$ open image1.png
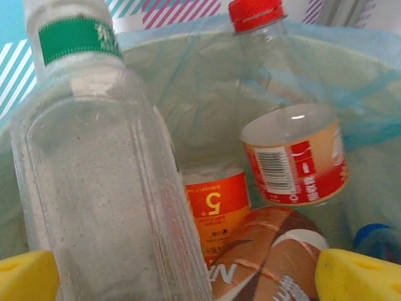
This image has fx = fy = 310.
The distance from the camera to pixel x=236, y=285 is 15.0 cm.
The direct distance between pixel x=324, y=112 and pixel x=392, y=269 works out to 11.7 cm.
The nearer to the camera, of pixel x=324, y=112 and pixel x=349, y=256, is pixel x=349, y=256.
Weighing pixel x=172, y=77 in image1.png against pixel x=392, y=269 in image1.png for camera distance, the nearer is pixel x=392, y=269 in image1.png.
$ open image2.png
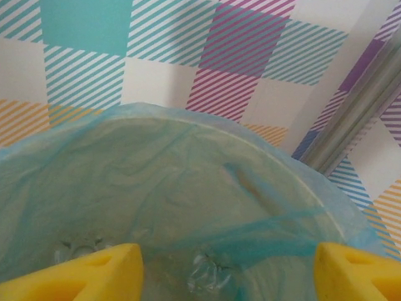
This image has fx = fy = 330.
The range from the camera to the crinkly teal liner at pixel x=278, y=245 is 29.3 cm.
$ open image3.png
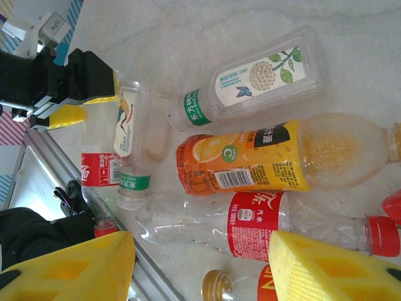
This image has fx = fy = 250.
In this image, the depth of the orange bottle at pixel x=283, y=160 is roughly 19.3 cm.
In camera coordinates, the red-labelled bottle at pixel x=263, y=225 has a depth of 20.7 cm.
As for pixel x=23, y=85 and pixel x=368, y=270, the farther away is pixel x=23, y=85.
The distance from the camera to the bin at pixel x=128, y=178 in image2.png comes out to 30.5 cm.
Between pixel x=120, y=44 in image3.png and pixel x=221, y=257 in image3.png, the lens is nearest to pixel x=221, y=257 in image3.png.
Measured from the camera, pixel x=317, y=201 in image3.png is 23.5 cm away.
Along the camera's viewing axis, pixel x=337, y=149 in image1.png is 19.2 cm out.
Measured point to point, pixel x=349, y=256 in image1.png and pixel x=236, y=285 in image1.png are 7.7 cm apart.
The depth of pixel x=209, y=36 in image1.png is 19.4 cm.
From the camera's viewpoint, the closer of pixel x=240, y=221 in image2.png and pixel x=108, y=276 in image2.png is pixel x=108, y=276 in image2.png.
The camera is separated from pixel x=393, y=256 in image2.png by 42.6 cm.
